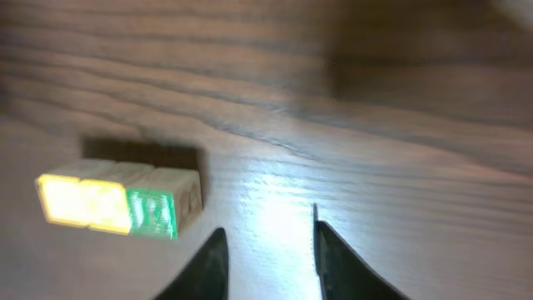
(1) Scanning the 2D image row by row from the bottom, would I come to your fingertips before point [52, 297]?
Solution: No.
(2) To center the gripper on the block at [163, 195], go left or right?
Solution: left
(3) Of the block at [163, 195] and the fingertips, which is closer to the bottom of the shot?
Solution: The fingertips are nearer the bottom of the shot than the block at [163, 195].
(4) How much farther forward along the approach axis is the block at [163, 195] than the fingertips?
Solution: 5 cm along the approach axis.
